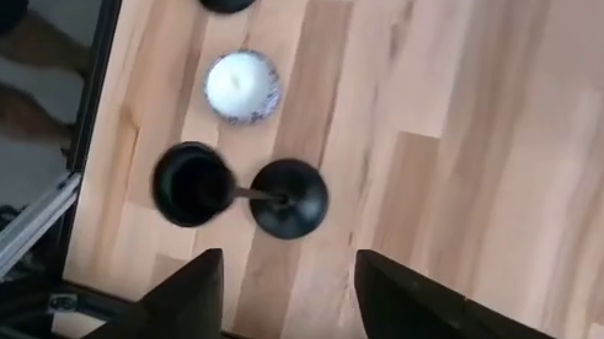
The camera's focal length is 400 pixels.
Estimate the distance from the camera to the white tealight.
Approximately 328 mm.

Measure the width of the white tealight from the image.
Approximately 60 mm.

